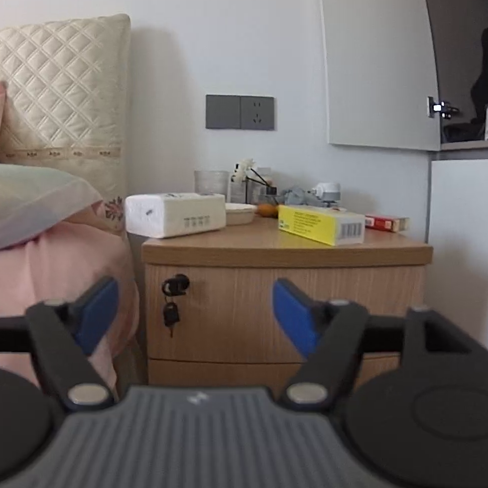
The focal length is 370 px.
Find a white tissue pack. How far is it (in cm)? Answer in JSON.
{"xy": [168, 214], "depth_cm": 51.5}
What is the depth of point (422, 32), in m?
0.871
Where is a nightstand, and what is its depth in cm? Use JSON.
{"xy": [227, 338], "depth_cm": 48.5}
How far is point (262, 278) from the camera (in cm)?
47.5
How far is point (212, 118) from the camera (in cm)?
91.8
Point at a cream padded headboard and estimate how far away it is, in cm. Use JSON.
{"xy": [63, 71], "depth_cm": 77.2}
